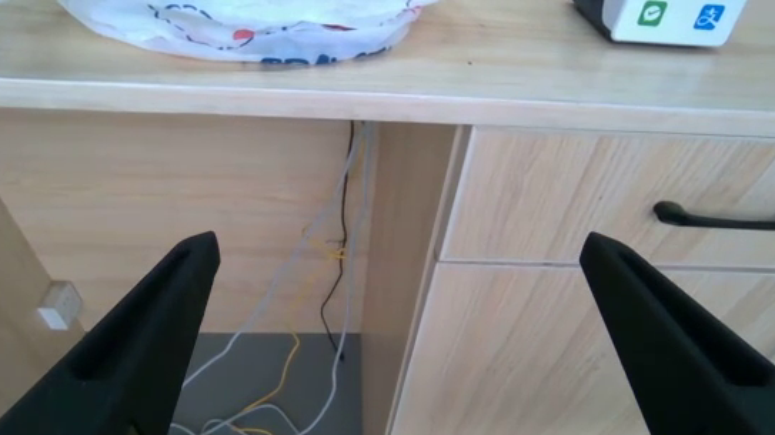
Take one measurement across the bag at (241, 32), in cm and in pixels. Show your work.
Physical span ≈ 20.6 cm
Endpoints: (96, 32), (407, 32)
Span in the image = 407 − 96 = 311 px
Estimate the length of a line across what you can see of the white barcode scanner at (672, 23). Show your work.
Physical span ≈ 9.9 cm
Endpoints: (593, 23), (735, 23)
Span in the image = 735 − 593 = 142 px
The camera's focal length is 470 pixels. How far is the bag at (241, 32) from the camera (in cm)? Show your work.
Depth = focal length × physical span / span in the image = 470 × 20.6 / 311 = 31.1 cm
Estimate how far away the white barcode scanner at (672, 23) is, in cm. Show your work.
Depth = focal length × physical span / span in the image = 470 × 9.9 / 142 = 32.8 cm
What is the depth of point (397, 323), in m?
0.551
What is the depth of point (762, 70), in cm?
35.1
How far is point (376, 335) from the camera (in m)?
0.784
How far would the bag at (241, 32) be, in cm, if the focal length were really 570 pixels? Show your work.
Depth = focal length × physical span / span in the image = 570 × 20.6 / 311 = 37.8 cm
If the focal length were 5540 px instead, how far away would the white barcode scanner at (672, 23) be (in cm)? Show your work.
Depth = focal length × physical span / span in the image = 5540 × 9.9 / 142 = 386.2 cm
